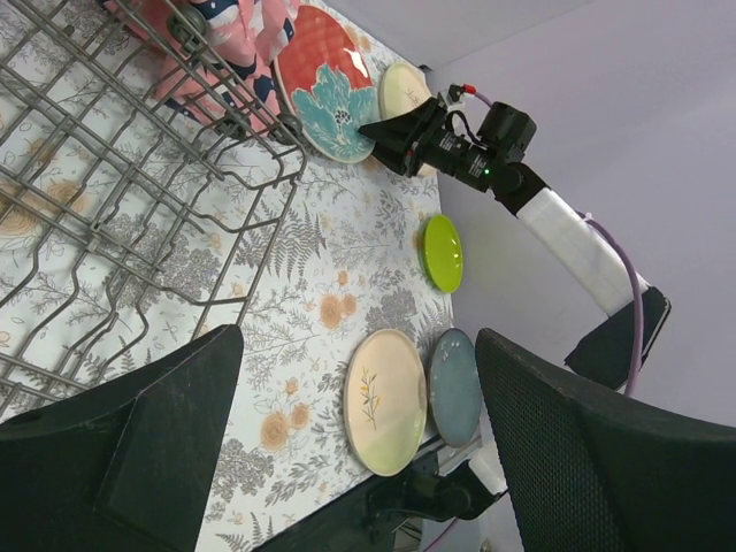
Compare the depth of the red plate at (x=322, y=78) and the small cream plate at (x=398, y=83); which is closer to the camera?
the red plate
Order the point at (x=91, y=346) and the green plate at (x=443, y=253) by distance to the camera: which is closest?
It's the point at (x=91, y=346).
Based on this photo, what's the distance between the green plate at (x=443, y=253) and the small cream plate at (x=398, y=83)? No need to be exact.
The distance is about 0.32 m.
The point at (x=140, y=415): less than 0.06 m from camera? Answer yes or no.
no
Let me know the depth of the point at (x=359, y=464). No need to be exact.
It's about 0.61 m away.
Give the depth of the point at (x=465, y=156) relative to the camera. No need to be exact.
The camera is 0.64 m from the point at (x=465, y=156).
